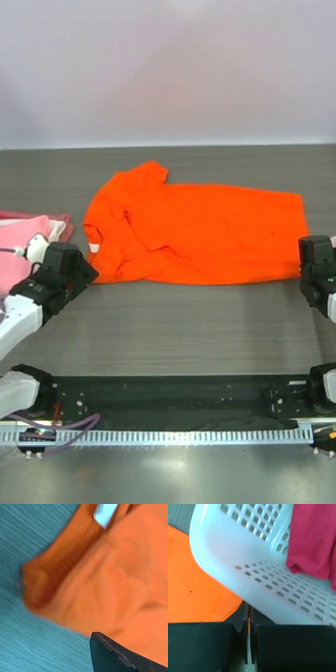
### please estimate depth for the white neck label @ (105, 508)
[millimetres] Reply in plain English.
218 millimetres.

### Is it the case that point (147, 668) is closer to the camera than point (11, 506)? (Y/N)
Y

### How far off is point (20, 536) from whoever took this picture? [millimetres] Reply in plain English.
Roughly 184 millimetres from the viewpoint.

### Find the distance between point (69, 505) and the camera. [millimetres] Reply in plain English.
The depth is 204 millimetres.

### Which is closest to the camera between point (122, 578) and point (24, 637)? Reply in plain English.
Point (24, 637), it seems.

